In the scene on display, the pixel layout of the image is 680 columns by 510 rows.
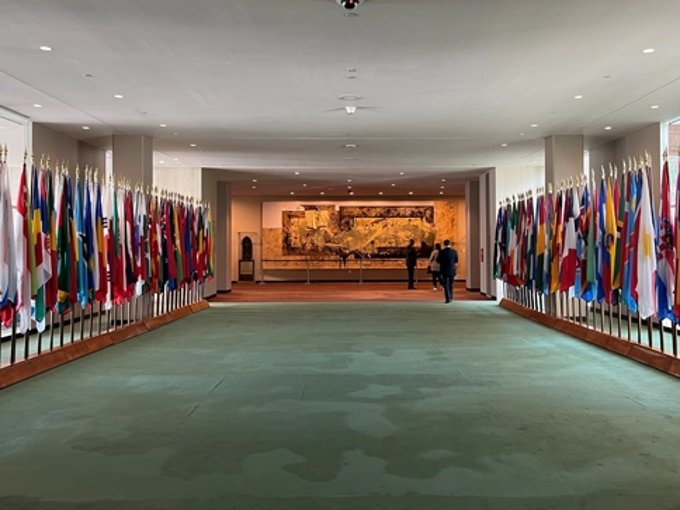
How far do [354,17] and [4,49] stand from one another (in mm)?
4298

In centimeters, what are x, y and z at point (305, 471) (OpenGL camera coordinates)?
(-24, -149, -493)

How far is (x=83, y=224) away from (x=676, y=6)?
8.36m

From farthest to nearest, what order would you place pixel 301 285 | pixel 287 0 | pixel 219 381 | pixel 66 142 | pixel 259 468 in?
1. pixel 301 285
2. pixel 66 142
3. pixel 219 381
4. pixel 287 0
5. pixel 259 468

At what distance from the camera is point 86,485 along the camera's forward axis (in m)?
4.70

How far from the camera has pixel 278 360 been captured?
9.83 metres

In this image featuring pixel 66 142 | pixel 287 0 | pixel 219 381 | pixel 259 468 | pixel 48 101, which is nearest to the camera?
pixel 259 468

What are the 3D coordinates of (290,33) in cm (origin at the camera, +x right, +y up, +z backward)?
(-55, 245, -771)

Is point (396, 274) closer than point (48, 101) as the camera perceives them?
No

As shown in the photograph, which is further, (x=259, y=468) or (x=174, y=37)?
(x=174, y=37)

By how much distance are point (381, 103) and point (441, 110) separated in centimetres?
127

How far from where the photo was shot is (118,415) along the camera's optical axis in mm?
6693

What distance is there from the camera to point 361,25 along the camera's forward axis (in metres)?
7.46

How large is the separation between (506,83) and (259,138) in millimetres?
6577

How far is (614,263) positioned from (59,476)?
27.1ft

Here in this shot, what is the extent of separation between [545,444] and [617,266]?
5.56m

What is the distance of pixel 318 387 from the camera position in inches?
311

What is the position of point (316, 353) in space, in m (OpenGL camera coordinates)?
(-0.34, -1.44, -10.42)

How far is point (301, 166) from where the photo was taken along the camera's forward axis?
20.4 metres

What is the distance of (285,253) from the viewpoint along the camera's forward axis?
31791mm

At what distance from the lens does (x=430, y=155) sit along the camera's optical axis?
59.4 ft

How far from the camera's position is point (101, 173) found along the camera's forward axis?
54.9 ft

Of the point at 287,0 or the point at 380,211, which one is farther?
the point at 380,211
